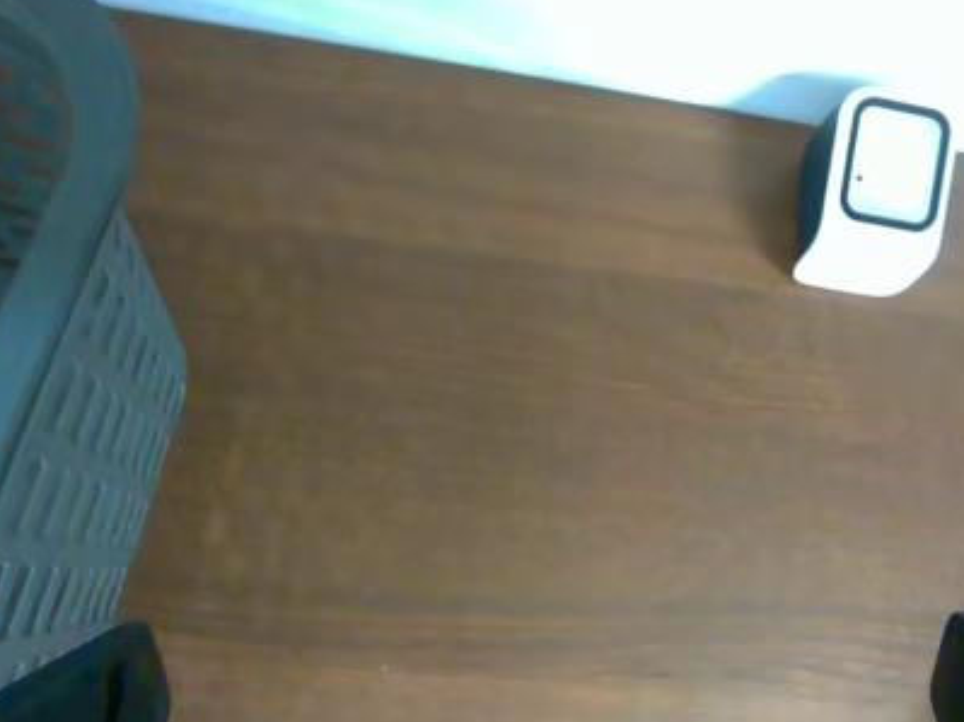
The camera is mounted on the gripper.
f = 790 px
offset to the basket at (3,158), gripper frame - Left 25 cm; up 1 cm; forward 29 cm
